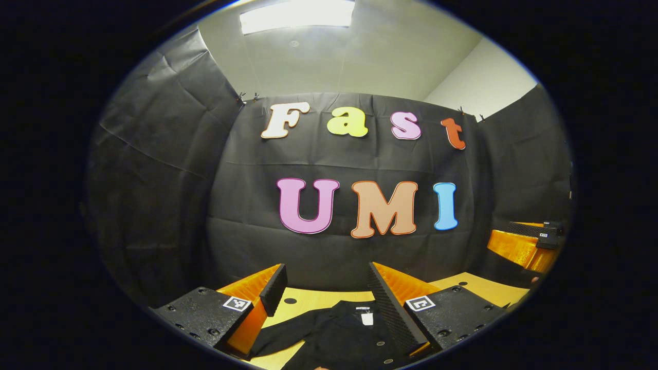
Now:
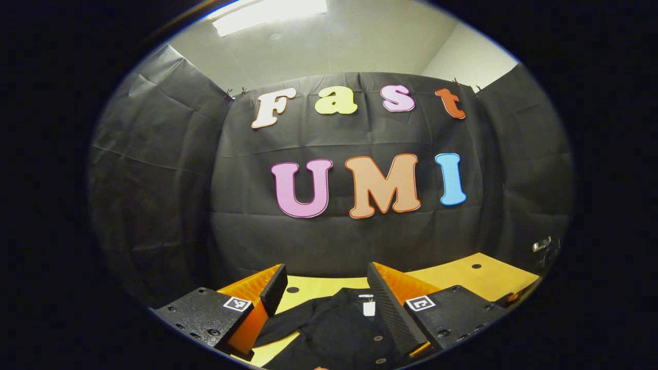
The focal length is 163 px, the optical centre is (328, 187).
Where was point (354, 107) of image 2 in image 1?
[365, 130]
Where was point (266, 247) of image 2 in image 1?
[264, 259]
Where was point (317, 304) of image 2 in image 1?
[317, 315]
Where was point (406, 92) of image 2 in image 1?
[414, 120]
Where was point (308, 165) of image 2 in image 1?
[315, 184]
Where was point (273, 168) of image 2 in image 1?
[279, 182]
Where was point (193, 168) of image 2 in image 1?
[197, 170]
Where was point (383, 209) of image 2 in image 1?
[382, 231]
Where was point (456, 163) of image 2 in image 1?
[452, 192]
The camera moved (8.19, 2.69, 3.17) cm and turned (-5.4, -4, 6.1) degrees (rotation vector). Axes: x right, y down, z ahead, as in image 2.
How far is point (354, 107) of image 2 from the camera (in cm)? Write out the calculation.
Same point in image 1: (365, 130)
Lens distortion: too large to triangulate
Depth ≈ 77.0 cm
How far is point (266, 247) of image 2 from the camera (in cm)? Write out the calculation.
Same point in image 1: (264, 259)
Lens distortion: too large to triangulate
Depth ≈ 73.9 cm
